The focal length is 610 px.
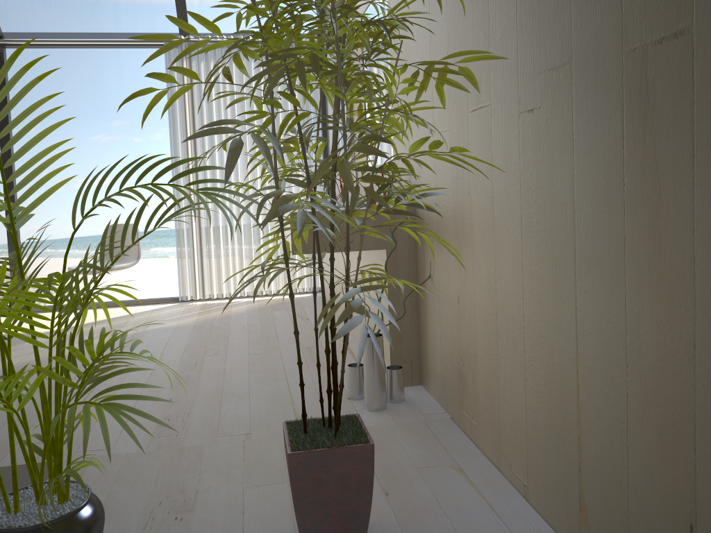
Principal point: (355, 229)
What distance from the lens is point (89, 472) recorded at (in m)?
1.94

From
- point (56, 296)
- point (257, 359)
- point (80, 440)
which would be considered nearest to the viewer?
point (56, 296)

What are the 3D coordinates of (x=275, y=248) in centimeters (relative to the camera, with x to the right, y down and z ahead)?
(-21, 5, 163)

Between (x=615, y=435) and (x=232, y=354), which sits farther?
(x=232, y=354)

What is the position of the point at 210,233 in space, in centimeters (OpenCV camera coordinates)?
(-115, 3, 488)

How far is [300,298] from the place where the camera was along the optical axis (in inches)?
194

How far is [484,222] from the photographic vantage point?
186cm

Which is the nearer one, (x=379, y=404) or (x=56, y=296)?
(x=56, y=296)

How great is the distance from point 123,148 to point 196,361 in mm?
12509

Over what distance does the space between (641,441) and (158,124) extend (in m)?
14.8

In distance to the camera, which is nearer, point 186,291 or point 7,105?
point 7,105

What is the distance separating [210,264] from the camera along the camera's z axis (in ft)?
16.1

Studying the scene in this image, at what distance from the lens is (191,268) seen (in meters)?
4.91

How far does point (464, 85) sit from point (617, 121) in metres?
0.85

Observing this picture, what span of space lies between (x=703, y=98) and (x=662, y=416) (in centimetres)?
55

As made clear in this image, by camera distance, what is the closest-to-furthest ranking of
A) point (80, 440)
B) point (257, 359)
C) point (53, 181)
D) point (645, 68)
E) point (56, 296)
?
point (645, 68)
point (56, 296)
point (80, 440)
point (257, 359)
point (53, 181)

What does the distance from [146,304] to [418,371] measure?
3.00m

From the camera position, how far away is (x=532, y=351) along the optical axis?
5.21 feet

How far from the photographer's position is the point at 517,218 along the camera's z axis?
64.2 inches

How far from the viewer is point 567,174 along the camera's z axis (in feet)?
4.49

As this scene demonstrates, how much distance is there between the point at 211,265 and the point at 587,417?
12.8 feet

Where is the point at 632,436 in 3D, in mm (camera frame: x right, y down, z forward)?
(533, 398, 1181)

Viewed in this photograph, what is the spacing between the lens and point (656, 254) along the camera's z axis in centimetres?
109
